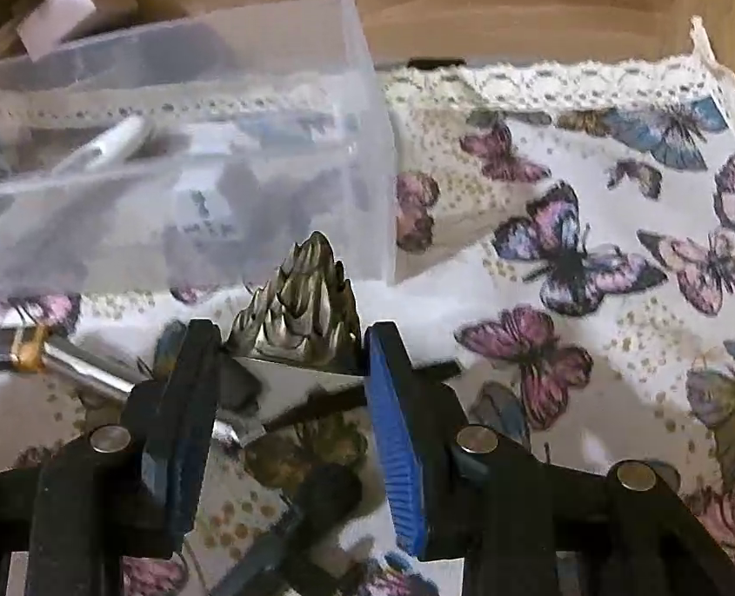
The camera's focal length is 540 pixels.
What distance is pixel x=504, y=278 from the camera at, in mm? 232
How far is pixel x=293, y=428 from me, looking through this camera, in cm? 19.3
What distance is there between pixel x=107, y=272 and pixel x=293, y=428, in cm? 11.2
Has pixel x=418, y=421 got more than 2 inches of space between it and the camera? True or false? true
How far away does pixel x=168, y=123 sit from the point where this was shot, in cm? 33.1
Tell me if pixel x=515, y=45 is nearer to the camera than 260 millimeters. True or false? false
